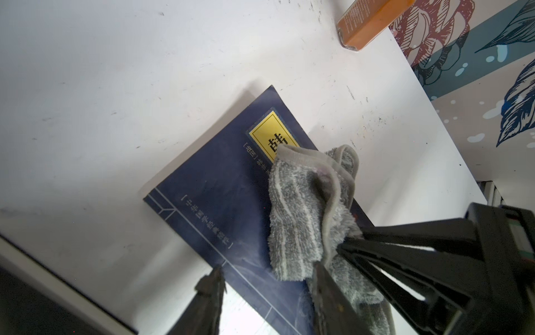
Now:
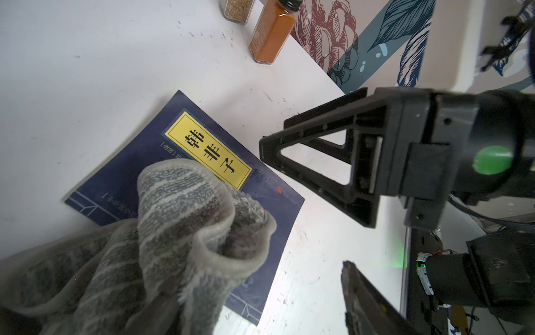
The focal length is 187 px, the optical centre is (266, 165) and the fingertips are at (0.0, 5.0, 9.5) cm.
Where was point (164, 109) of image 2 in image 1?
[252, 105]
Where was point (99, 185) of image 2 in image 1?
[178, 183]
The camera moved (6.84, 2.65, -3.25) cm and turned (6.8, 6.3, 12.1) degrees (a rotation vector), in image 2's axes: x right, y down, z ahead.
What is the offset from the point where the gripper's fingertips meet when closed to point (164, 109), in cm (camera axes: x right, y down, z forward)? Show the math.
Match in image 1: (252, 105)
Lens distortion: small
Without the rotation = (252, 105) rotated by (-6.8, -6.3, -12.1) degrees = (222, 134)
Shift in x = 222 − 164 = 58 px
Pixels from centre = 222 − 266 = -44 px
Depth = (focal length × move right − pixels from centre × move ahead) / shift = (187 × 6.84 − (-44) × (-3.25)) / 58 = (1279.08 − 143) / 58 = 1136.08 / 58 = 19.6 cm
Right of the camera ≈ -10.7 cm
Down from the camera ≈ -5.5 cm
Offset = (right, down, depth) − fingertips = (-10.7, -5.5, 19.6) − (0.0, 5.0, 9.5) = (-10.7, -10.5, 10.1) cm
Would the fingertips close on that exact spot? no
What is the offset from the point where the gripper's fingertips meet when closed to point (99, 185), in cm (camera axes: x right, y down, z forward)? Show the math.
Match in image 1: (178, 183)
Lens distortion: small
Without the rotation = (178, 183) rotated by (-6.8, -6.3, -12.1) degrees = (158, 230)
Shift in x = 158 − 99 = 59 px
Pixels from centre = 158 − 266 = -108 px
Depth = (focal length × move right − pixels from centre × move ahead) / shift = (187 × 6.84 − (-108) × (-3.25)) / 59 = (1279.08 − 351) / 59 = 928.08 / 59 = 15.7 cm
Right of the camera = (x − centre x) × depth / focal length = (99 − 266) × 15.7 / 187 = -14.0 cm
Down from the camera = (y − centre y) × depth / focal length = (185 − 165) × 15.7 / 187 = 1.7 cm
Offset = (right, down, depth) − fingertips = (-14.0, 1.7, 15.7) − (0.0, 5.0, 9.5) = (-14.0, -3.3, 6.2) cm
Would the fingertips close on that exact spot? no
